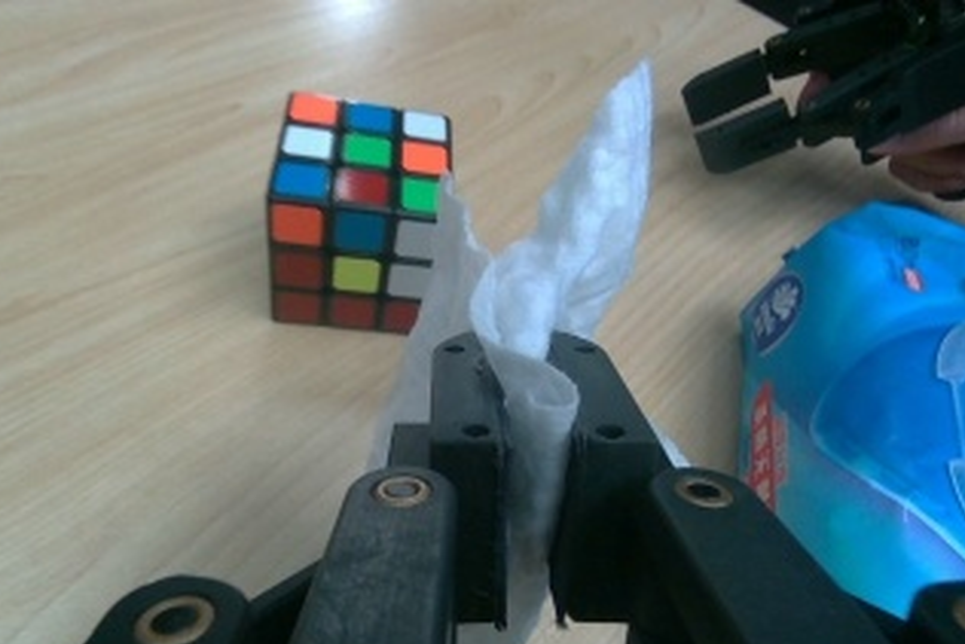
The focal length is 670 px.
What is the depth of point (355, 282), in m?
0.220
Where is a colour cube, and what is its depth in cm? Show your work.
Location: (364, 154)
Opposite edges: (334, 324), (372, 105)
Size in the image = √((372 - 334)² + (324 - 105)²) = 222 px
Real size ≈ 7.6 cm
Depth = focal length × real size / size in the image = 670 × 7.6 / 222 = 22.9 cm
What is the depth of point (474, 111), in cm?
34.0
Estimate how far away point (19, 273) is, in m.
0.228
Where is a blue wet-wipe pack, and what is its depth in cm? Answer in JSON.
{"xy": [920, 395], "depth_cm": 18.0}
